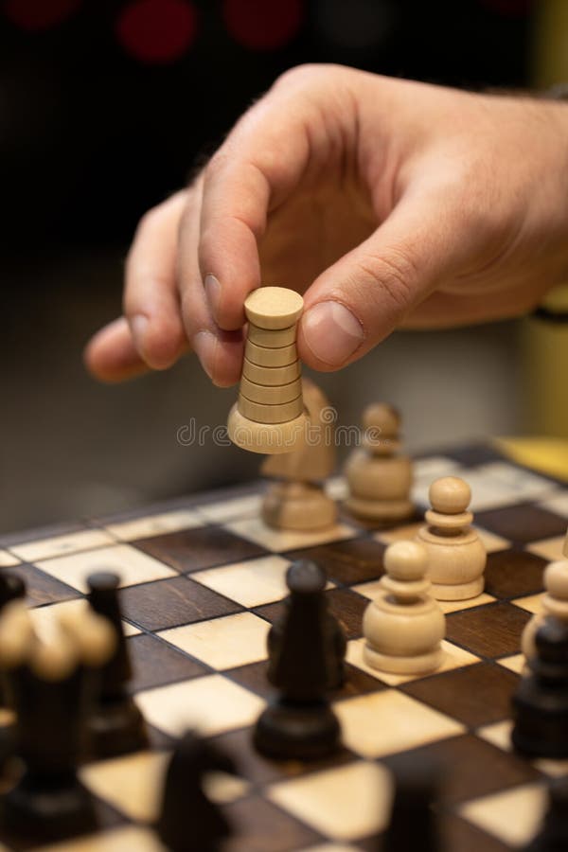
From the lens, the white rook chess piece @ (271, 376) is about 56.7cm away.
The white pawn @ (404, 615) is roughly 2.1cm across.
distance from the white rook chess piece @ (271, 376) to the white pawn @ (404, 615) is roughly 8.8cm
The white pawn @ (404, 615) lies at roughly 51.8cm from the camera.
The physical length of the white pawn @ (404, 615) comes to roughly 3.5cm.
